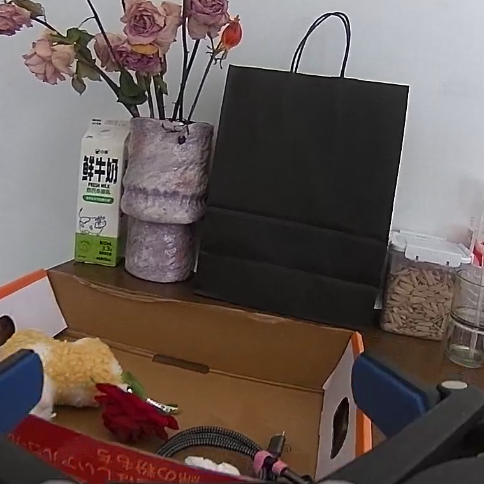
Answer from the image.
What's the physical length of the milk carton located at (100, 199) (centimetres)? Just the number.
23.3
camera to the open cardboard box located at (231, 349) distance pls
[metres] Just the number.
0.453
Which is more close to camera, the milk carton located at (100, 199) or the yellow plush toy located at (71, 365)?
yellow plush toy
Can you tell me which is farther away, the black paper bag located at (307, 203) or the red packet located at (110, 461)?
black paper bag
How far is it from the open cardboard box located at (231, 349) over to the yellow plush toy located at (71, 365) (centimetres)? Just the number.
16.5
